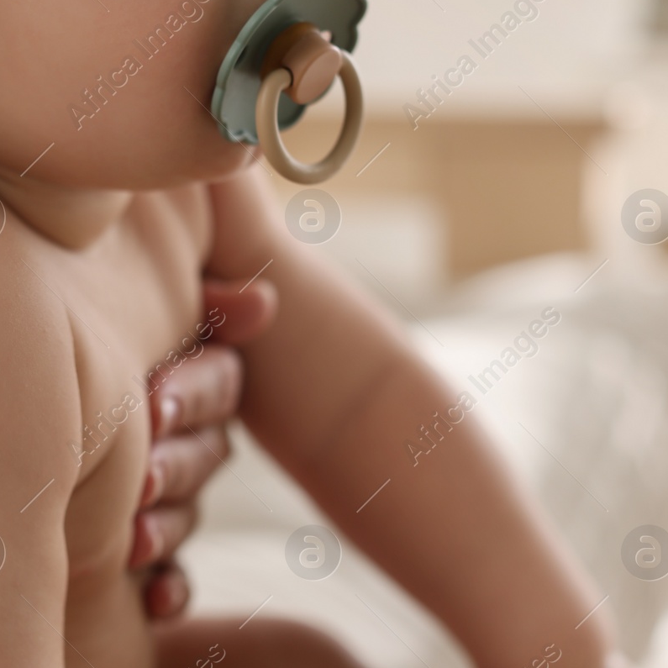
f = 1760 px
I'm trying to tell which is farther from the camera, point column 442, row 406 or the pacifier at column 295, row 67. point column 442, row 406
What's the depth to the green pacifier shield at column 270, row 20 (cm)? 36.5 cm
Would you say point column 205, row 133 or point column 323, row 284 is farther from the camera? point column 323, row 284
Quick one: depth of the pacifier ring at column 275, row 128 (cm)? 36.8 cm
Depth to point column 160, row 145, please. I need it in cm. 37.5 cm
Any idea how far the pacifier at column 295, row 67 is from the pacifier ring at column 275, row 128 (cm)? 1.3 cm
